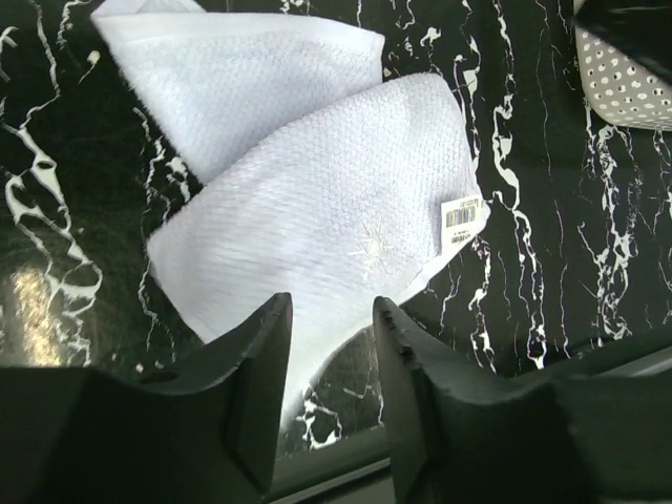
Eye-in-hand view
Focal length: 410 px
**Question:** Edge to edge, how wide is the white barcode label located at <460, 214>? Reply in plain English.
**Answer:** roughly 0.025 meters

**Question:** Distance from the white barcode label located at <460, 214> to the towel located at <221, 78>? Reply in plain English.
**Answer:** roughly 0.180 meters

**Question:** Checking: how far is the towel located at <221, 78> from my camera right now? Reply in plain English.
**Answer:** Its depth is about 0.237 meters.

